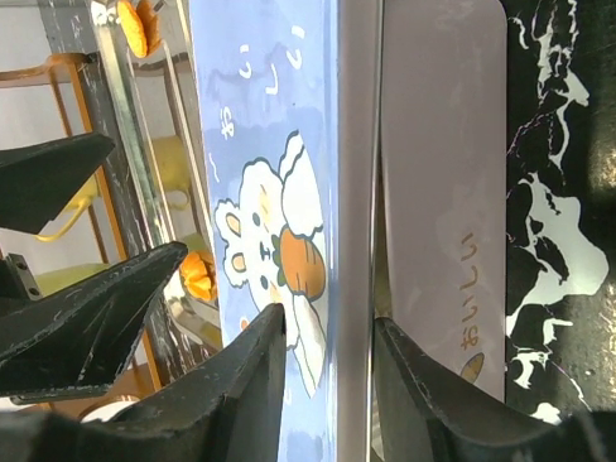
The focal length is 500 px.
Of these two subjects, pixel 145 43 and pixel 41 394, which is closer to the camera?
pixel 41 394

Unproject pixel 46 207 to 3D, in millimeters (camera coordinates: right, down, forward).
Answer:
(-149, -13, 289)

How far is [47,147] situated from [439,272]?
22.1 centimetres

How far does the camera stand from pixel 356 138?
0.409ft

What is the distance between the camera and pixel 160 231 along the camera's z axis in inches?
20.91

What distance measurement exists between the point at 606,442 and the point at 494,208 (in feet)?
0.440

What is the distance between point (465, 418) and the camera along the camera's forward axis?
0.070m

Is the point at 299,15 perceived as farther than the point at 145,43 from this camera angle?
No

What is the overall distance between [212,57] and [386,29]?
9.1 cm

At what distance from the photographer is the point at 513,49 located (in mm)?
146

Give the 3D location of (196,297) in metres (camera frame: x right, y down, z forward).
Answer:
(-0.109, 0.065, 0.488)

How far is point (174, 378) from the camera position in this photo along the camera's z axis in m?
0.681

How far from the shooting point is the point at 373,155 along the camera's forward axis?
12.7 centimetres

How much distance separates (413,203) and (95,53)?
0.545m

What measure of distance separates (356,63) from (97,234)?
686 mm

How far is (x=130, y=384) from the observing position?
0.777 m

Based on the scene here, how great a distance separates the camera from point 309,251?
14.7 centimetres

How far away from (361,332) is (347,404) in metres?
0.023

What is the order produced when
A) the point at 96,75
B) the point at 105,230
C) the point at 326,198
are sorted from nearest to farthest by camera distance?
the point at 326,198 → the point at 96,75 → the point at 105,230

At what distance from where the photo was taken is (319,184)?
0.135 meters

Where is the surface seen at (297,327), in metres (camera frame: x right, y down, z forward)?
(-0.003, 0.032, 0.163)

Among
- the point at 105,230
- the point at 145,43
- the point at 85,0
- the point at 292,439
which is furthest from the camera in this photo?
the point at 105,230

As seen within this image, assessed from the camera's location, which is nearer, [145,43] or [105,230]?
[145,43]
